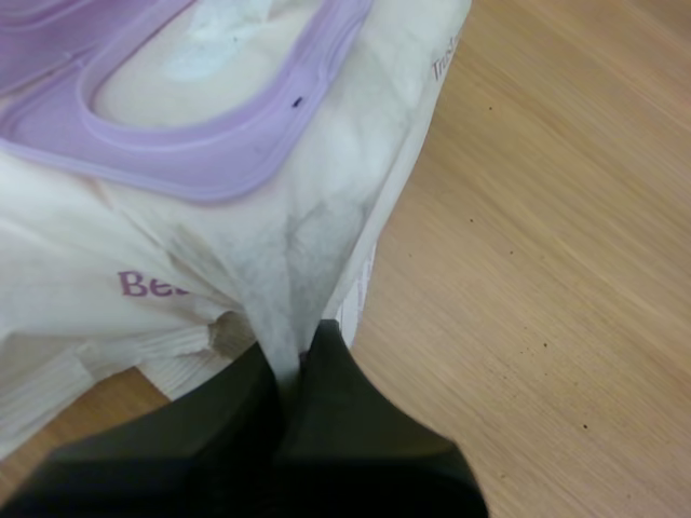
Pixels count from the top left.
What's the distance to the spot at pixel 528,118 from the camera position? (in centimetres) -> Its depth is about 24.0 centimetres.
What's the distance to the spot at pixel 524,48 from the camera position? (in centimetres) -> Its depth is about 27.1 centimetres.
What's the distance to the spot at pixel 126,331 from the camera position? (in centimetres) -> Its depth is about 13.3 centimetres.
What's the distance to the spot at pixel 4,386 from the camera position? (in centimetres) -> Its depth is about 12.2 centimetres.
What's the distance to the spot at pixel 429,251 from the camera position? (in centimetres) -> Its depth is about 17.9 centimetres.
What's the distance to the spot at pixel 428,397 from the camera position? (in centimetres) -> Its depth is about 15.1 centimetres.
